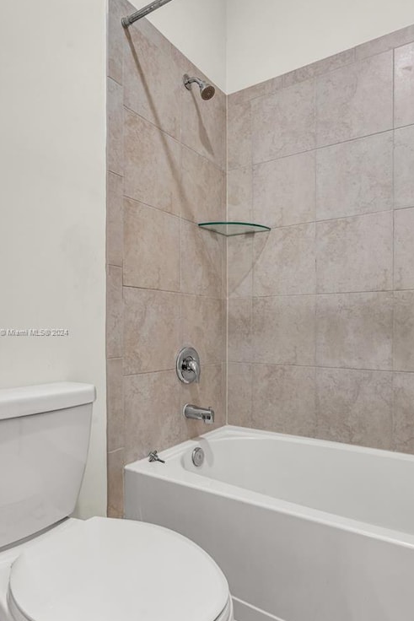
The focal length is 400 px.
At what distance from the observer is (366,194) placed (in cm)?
171

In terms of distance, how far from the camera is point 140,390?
5.19 feet

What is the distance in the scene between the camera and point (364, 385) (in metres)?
1.68

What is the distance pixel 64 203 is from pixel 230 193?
1.04 metres

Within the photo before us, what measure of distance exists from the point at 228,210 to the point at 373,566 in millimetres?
1695

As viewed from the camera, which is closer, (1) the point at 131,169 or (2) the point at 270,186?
(1) the point at 131,169

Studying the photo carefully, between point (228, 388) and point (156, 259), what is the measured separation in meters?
0.82

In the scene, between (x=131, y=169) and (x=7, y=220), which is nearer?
(x=7, y=220)

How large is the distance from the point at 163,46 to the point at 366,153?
0.97 metres

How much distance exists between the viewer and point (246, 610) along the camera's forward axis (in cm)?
122

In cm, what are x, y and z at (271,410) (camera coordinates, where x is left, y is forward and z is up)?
(-32, 193, -50)

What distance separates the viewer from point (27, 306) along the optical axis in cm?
121

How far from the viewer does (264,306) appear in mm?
1983

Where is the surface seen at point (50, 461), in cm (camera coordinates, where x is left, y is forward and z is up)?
(42, 108, -41)

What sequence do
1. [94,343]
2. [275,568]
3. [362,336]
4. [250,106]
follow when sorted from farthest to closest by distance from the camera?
[250,106], [362,336], [94,343], [275,568]

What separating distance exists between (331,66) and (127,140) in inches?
39.4

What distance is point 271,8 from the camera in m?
2.02

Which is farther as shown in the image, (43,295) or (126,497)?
(126,497)

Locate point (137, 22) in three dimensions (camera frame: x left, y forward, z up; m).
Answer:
(0.27, 1.64, 1.11)

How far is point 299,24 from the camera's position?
193 cm

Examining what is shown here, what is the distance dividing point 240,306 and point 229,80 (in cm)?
119

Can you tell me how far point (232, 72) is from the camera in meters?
2.16

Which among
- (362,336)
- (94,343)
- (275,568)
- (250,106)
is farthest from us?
(250,106)
